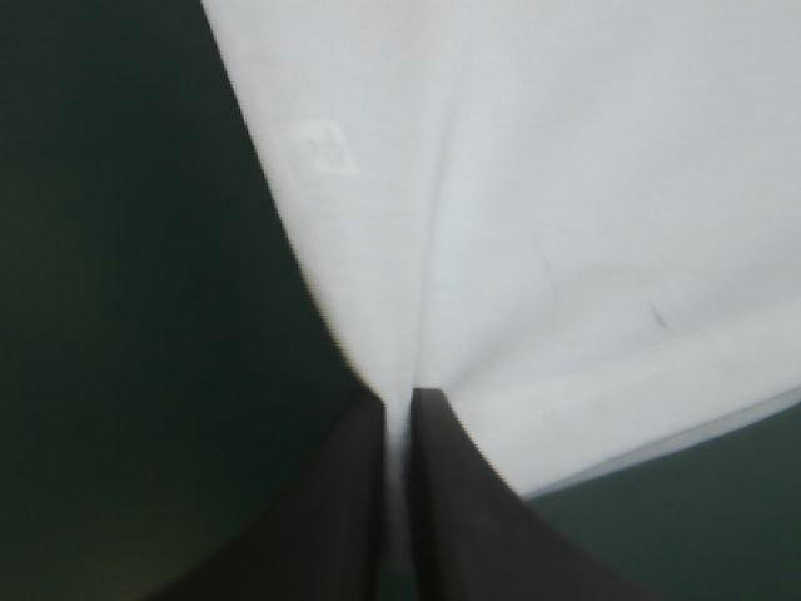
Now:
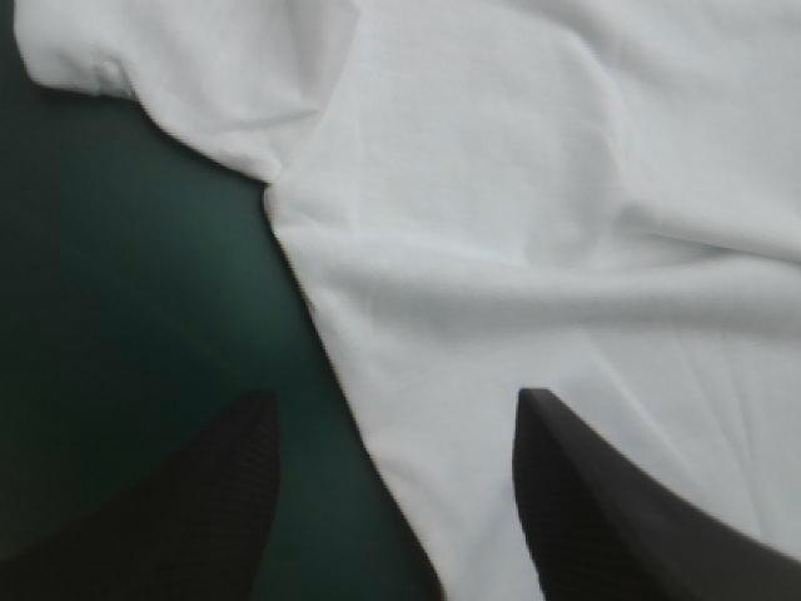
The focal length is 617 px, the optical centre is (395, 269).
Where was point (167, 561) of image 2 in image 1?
on the gripper
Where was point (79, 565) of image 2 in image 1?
on the gripper
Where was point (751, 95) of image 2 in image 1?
out of view
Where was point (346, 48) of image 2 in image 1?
out of view
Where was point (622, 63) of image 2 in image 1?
out of view
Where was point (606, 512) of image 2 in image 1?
on the gripper
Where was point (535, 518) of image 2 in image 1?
on the gripper
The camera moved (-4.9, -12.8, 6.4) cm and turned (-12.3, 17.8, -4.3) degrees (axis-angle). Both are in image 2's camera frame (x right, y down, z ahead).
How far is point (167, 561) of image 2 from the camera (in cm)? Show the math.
In image 1: it moves with the camera, so can't triangulate
Depth by eye ≈ 6.6 cm
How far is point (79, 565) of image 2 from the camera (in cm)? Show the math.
In image 1: it moves with the camera, so can't triangulate
Depth by eye ≈ 6.4 cm
